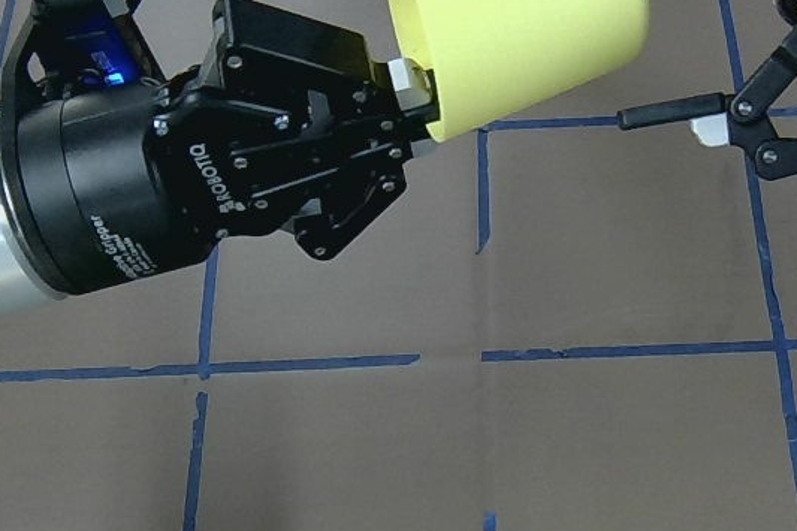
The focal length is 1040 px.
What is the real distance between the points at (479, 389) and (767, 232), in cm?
29.3
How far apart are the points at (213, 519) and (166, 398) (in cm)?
11.9
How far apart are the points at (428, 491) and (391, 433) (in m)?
0.060
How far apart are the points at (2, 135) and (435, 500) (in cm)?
50.7
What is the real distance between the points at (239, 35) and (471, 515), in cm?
52.9
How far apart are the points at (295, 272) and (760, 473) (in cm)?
43.2
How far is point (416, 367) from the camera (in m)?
0.882
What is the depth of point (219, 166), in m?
0.406
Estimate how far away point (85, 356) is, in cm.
90.4
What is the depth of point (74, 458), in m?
0.867
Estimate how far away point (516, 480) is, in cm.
83.5
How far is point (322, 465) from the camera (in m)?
0.853
